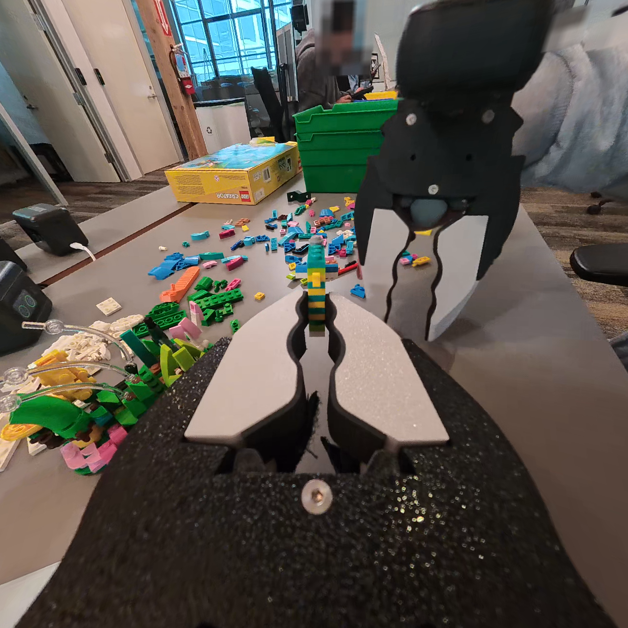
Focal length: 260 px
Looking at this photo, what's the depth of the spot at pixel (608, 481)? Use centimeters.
Close to 13.8 centimeters.
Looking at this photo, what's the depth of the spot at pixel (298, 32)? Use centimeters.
Close to 266.1 centimeters.
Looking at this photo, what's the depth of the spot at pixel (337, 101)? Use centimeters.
Close to 178.9 centimeters.
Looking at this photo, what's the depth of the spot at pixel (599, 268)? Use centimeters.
Close to 30.9 centimeters.
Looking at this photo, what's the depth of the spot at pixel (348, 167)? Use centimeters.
Close to 48.5 centimeters.
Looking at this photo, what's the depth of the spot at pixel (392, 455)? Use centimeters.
Close to 6.0 centimeters.
